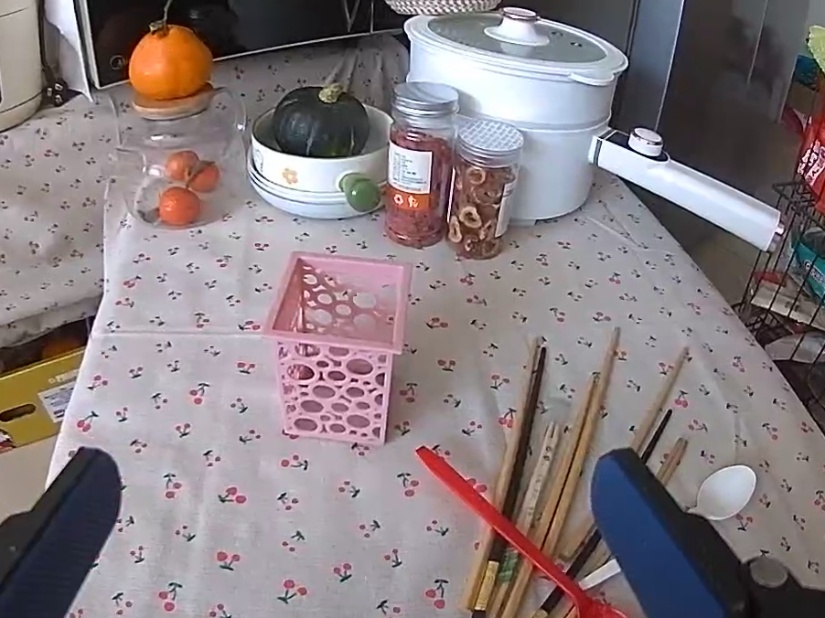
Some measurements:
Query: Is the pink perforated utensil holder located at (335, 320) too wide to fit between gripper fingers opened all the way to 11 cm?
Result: No
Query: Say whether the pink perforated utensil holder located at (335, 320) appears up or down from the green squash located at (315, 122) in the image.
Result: down
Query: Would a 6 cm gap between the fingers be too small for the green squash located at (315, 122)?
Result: Yes
